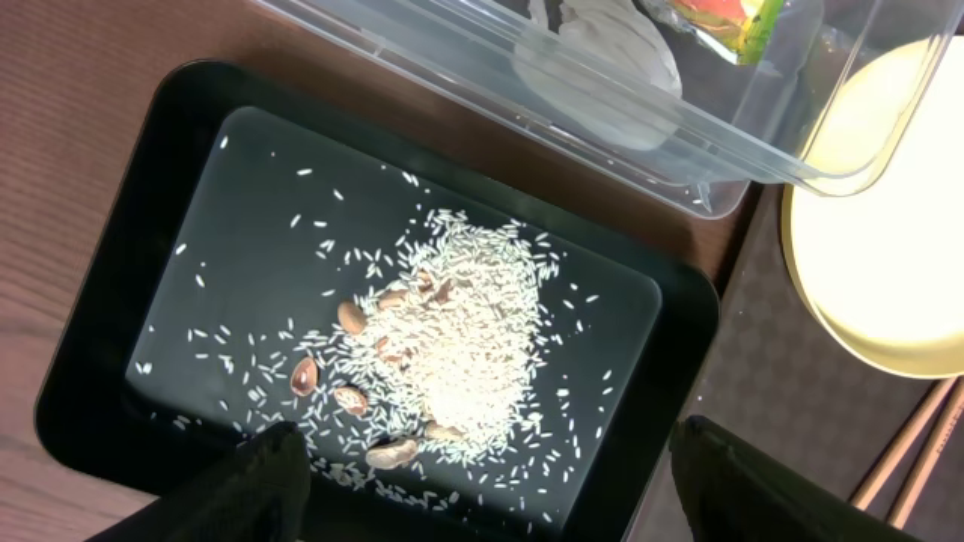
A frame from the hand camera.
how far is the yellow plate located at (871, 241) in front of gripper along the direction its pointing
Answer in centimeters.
~19.1 cm

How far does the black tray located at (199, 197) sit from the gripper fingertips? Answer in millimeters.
~214 mm

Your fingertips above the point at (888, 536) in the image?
yes

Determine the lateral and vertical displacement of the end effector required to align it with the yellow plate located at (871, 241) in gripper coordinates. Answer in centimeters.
22.5 cm right, 3.6 cm down

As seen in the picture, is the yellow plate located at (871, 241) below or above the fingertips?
above

